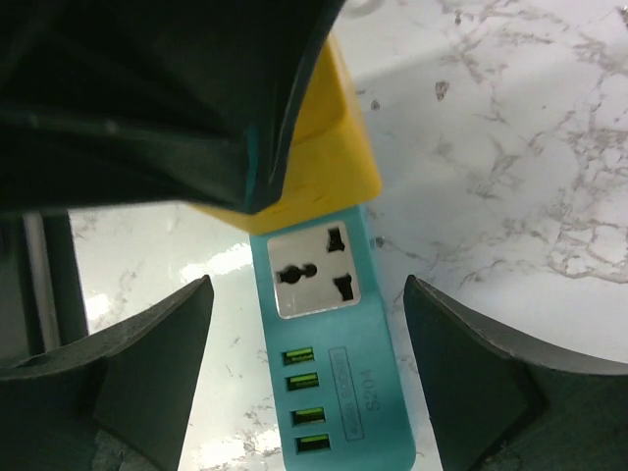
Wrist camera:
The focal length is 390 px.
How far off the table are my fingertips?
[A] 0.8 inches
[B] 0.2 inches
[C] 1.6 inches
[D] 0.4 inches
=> [C] 1.6 inches
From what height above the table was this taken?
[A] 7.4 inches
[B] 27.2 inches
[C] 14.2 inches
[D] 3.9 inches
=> [A] 7.4 inches
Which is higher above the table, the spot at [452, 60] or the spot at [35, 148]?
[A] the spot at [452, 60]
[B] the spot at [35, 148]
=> [B] the spot at [35, 148]
